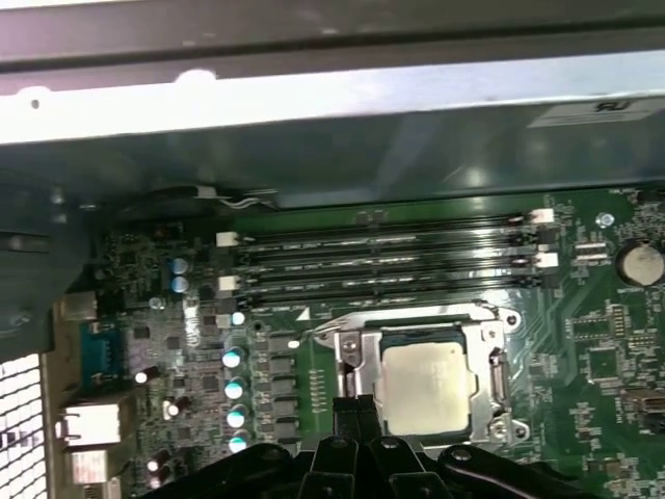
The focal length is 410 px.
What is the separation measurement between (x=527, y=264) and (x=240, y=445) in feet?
0.534

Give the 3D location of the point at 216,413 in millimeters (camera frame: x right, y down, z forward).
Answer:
(-57, 79, 204)

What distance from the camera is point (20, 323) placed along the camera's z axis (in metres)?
0.139

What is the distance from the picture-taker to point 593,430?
20.4 cm

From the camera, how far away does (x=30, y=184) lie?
4.89 inches

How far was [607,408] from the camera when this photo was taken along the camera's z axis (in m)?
0.205

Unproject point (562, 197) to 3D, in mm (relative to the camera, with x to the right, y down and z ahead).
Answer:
(118, -29, 208)

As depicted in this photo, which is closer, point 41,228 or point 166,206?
point 41,228

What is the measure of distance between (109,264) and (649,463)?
0.288 m

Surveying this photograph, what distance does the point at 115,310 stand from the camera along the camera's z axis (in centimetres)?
20.0

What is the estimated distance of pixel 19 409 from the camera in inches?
6.14

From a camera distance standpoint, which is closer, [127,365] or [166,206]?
[166,206]

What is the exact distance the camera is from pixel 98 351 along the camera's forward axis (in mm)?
198

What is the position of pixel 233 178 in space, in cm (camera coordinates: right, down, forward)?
(-3.6, -2.8, 15.1)

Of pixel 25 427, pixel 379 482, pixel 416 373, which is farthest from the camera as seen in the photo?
pixel 416 373

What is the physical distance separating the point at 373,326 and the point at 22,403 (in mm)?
149

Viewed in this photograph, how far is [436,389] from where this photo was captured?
0.646ft

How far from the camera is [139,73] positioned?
0.191 ft

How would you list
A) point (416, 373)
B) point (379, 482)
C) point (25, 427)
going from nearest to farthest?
point (379, 482) → point (25, 427) → point (416, 373)

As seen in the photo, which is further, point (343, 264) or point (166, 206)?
point (343, 264)

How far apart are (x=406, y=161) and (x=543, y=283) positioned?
0.334 ft

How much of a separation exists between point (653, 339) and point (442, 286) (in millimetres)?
111

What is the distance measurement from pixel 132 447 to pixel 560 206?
0.800ft
